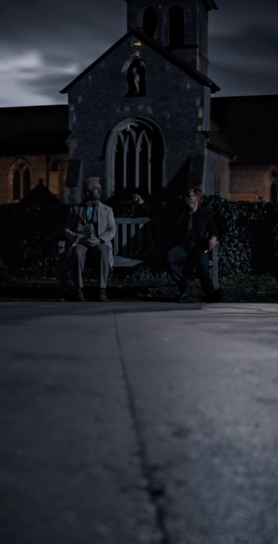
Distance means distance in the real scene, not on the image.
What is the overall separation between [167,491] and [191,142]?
3259 centimetres

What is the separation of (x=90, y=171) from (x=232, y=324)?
29516 mm

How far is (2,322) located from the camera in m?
7.16

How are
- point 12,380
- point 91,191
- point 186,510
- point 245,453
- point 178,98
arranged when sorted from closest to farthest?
point 186,510 → point 245,453 → point 12,380 → point 91,191 → point 178,98

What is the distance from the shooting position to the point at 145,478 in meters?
3.32

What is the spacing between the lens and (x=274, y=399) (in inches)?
174

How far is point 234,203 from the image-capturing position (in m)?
15.2

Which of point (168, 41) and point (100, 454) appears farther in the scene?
point (168, 41)

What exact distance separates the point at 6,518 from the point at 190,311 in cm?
555

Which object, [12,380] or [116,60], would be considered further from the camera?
[116,60]

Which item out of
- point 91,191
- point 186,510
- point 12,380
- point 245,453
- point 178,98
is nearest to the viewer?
point 186,510

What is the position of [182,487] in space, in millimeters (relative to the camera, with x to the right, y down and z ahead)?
(161, 801, 3268)

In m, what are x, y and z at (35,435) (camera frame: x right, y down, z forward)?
(-0.45, 0.70, 3.76)

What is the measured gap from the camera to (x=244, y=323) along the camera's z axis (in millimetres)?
7175

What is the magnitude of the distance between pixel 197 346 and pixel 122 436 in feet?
6.99

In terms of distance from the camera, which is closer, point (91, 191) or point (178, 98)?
point (91, 191)

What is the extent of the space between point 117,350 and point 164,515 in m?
2.66

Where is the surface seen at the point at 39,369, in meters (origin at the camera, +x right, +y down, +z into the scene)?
(-0.56, 0.55, 4.95)

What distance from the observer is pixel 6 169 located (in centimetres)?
4449

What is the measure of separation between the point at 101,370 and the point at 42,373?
0.34 meters

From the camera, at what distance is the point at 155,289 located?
40.8 ft

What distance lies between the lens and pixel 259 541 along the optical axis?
290 cm

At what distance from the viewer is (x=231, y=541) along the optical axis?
2.88 meters
